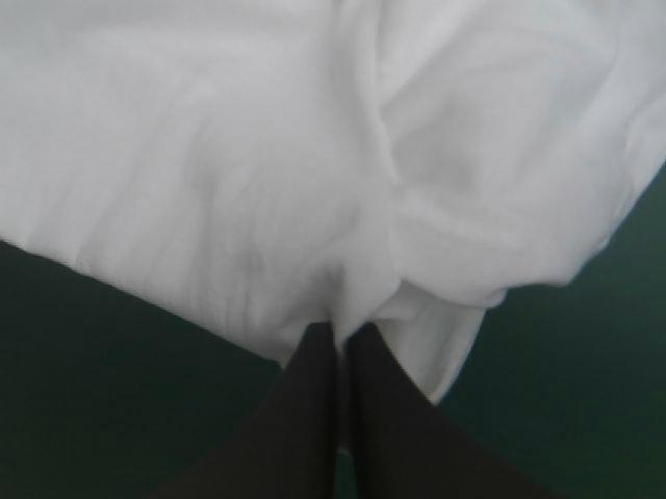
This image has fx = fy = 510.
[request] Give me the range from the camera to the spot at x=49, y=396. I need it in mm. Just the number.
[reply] 267
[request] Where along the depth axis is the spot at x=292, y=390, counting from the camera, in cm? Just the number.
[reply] 8.8
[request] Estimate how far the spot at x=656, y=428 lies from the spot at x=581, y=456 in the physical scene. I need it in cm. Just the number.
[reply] 3.0
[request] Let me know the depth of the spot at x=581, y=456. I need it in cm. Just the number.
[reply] 20.9
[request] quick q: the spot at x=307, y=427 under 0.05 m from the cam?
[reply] Nope
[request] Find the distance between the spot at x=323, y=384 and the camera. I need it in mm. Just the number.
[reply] 91
